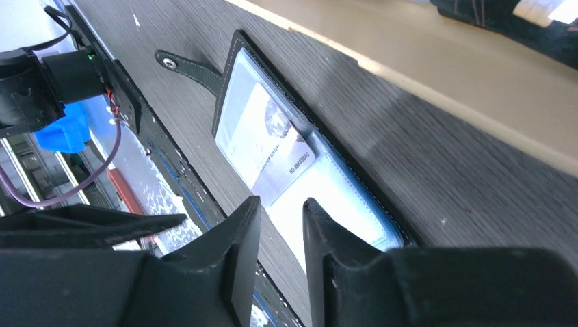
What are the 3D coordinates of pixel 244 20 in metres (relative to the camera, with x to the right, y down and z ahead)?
(-0.025, -0.080, 0.165)

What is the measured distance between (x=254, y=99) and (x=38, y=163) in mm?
4569

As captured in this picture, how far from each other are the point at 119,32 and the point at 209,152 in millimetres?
181

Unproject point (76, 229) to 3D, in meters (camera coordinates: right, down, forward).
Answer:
(-0.104, 0.032, 0.142)

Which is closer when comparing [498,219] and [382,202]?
[498,219]

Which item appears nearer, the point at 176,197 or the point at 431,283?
the point at 431,283

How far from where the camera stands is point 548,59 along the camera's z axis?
73 mm

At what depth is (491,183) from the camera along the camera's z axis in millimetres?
105

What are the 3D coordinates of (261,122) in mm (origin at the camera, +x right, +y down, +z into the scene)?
(-16, -24, 177)

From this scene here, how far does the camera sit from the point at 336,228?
0.326 ft

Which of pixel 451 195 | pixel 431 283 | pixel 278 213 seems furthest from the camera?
pixel 278 213

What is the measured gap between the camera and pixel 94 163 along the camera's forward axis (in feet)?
11.984

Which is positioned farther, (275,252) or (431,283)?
(275,252)

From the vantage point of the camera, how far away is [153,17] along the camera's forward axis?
24.7 centimetres

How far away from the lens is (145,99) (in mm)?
364

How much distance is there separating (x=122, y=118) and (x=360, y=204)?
1.391 feet

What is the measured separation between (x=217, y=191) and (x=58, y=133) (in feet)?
2.231

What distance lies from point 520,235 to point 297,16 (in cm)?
10.8

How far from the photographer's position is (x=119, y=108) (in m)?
0.429

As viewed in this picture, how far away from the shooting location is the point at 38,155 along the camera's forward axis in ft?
11.772

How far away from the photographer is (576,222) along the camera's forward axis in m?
0.091

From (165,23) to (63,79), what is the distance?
0.753ft

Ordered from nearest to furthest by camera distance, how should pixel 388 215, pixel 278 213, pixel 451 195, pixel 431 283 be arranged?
pixel 431 283 < pixel 451 195 < pixel 388 215 < pixel 278 213
